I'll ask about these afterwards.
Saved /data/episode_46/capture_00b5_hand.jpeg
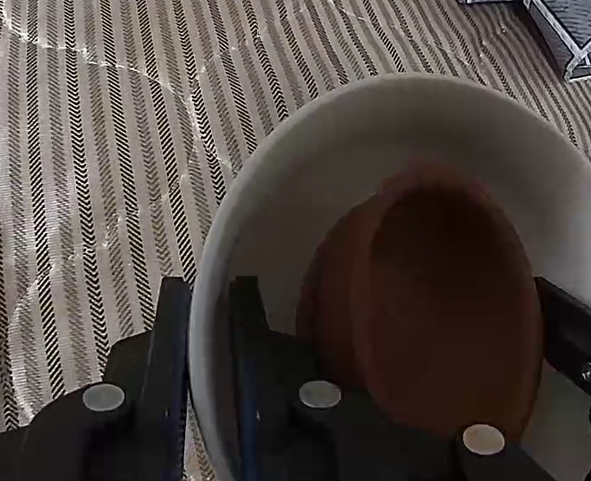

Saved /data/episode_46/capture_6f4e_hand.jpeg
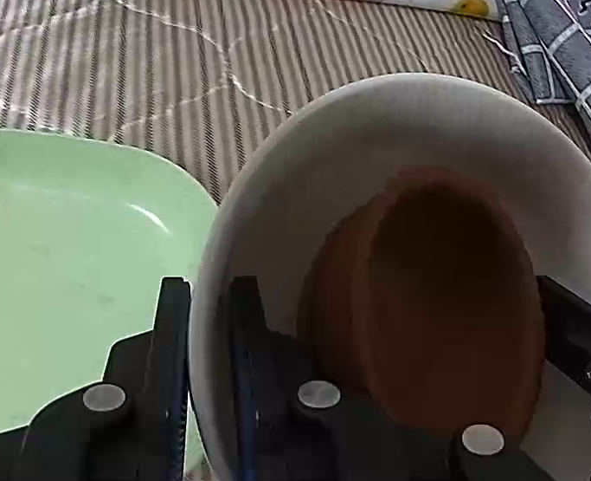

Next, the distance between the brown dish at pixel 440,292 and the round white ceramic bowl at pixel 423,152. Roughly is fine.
4 cm
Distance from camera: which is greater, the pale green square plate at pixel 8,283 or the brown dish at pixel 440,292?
the pale green square plate
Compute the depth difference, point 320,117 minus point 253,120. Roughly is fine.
-18 cm
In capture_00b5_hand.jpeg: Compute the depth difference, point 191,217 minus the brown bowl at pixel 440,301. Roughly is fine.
4 cm
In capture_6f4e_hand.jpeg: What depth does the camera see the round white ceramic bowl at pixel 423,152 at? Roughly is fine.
14 cm
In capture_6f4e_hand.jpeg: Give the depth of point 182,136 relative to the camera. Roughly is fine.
27 cm
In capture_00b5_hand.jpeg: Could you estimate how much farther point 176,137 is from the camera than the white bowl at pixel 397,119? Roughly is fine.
6 cm
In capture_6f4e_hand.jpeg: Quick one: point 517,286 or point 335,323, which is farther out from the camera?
point 517,286
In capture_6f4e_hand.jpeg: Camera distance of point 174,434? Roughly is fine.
8 cm
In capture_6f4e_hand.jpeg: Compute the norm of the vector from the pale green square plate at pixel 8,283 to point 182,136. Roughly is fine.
12 cm
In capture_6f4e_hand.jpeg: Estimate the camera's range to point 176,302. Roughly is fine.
10 cm
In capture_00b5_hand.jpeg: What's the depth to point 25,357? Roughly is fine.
15 cm
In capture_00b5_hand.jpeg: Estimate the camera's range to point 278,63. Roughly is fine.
21 cm
